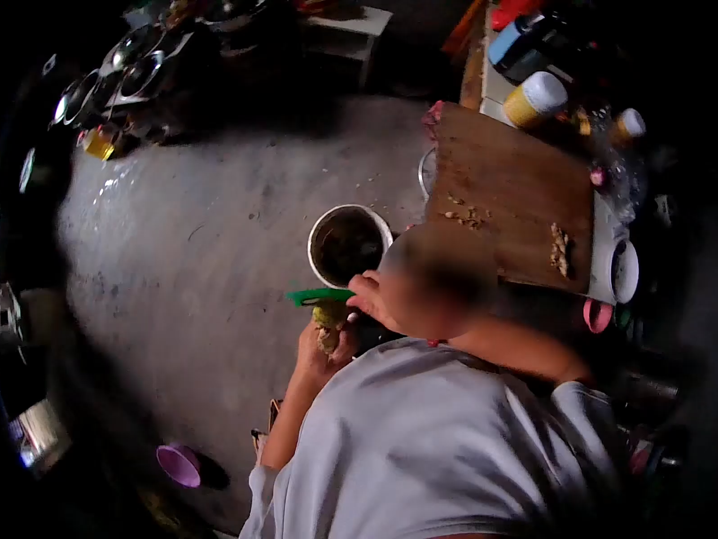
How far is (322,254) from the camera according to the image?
4.148 ft

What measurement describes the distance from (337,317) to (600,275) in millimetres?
749

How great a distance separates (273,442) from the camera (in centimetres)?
33.7

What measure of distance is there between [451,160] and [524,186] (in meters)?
0.201

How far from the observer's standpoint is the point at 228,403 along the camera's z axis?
1320 mm

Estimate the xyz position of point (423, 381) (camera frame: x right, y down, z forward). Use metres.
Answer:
(0.064, 0.115, 0.262)

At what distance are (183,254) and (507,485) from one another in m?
1.590

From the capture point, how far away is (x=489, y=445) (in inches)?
6.73

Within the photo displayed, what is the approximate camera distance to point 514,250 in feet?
1.678

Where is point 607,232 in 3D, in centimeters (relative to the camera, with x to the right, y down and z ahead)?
(72.8, -12.0, 56.5)

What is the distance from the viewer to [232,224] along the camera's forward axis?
4.372ft

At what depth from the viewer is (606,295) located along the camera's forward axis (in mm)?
572

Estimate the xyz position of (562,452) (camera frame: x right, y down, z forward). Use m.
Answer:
(0.164, 0.158, 0.146)

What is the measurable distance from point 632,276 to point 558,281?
1.257 ft

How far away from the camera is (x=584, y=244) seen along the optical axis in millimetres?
558

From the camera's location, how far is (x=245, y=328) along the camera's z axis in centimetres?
134.7
